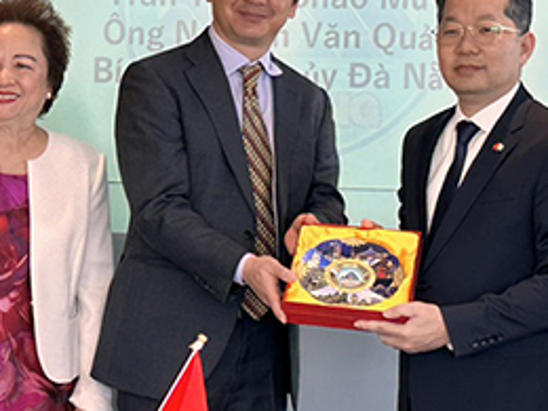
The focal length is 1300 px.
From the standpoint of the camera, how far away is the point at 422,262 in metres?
3.18

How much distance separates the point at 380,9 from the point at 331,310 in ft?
4.62

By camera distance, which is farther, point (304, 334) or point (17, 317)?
point (304, 334)

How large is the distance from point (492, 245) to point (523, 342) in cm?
24

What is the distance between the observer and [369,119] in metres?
4.15

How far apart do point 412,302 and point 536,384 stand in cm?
35

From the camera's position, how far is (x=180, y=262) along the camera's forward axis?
3241 millimetres

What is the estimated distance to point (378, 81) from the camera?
13.6 feet

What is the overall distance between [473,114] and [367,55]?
1.01 metres

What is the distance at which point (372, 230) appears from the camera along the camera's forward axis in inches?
122

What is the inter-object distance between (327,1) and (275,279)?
131 cm

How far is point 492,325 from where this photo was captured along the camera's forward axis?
9.85ft

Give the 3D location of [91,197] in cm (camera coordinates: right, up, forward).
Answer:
(-46, 2, 328)

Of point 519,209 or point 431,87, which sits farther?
point 431,87

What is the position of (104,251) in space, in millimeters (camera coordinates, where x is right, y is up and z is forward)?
(-436, -119, 3324)

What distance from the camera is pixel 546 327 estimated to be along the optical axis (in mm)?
3094

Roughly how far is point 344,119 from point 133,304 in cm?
117

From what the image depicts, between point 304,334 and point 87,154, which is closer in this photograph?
point 87,154

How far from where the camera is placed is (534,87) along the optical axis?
4.11m

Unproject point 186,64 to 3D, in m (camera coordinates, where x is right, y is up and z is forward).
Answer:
(-0.23, 0.37, 3.39)

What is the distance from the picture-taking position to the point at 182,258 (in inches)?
127
